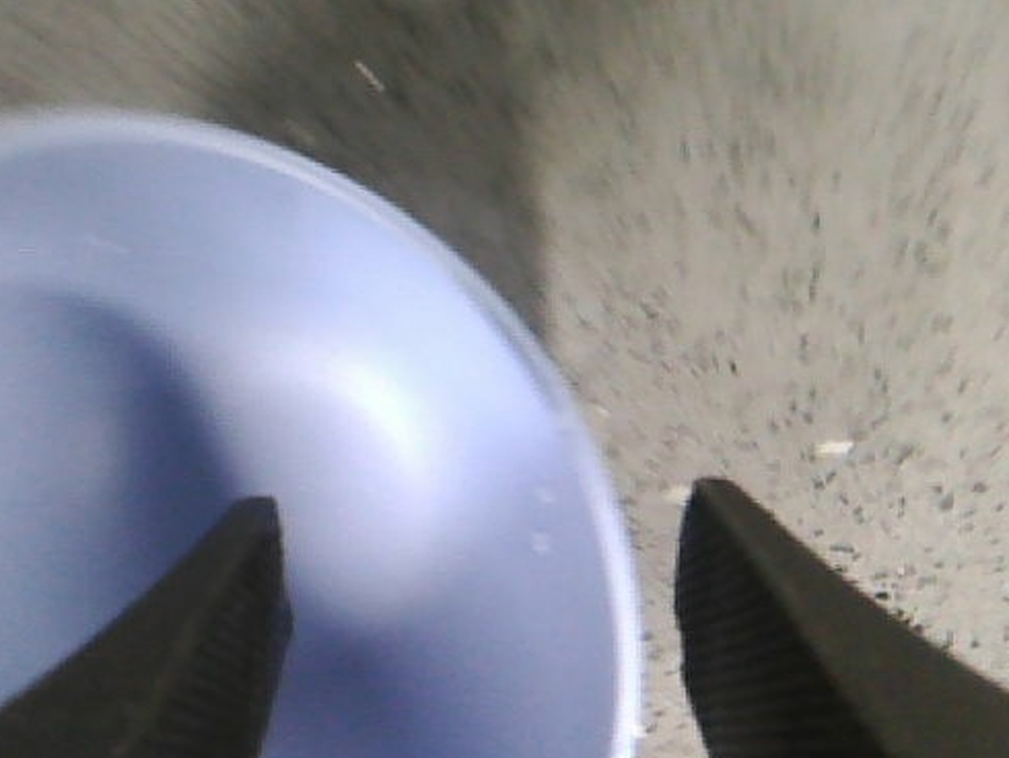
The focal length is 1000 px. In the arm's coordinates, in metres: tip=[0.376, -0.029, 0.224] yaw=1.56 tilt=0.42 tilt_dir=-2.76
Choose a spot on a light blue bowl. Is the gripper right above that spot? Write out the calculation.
Light blue bowl: at (106, 326)
Where the gripper would land: (538, 495)
Error right in the image ≈ -0.089 m
Error up in the image ≈ 0.029 m
Image right, in the arm's axes = (cos(yaw), sin(yaw)) = (cos(1.56), sin(1.56)) = (0.011, 1.000)
Image up, in the arm's axes = (-sin(yaw), cos(yaw)) = (-1.000, 0.011)
Move = error right * image right + error up * image up = -0.089 * (0.011, 1.000) + 0.029 * (-1.000, 0.011) = (-0.030, -0.089) m
New position = tip + move = (0.376, -0.029) + (-0.030, -0.089) = (0.346, -0.118) m
Distance to move = sqrt((-0.030)^2 + (-0.089)^2) = 0.094 m
Lined up (within 0.02 m)? 0.094 >= 0.02, so no
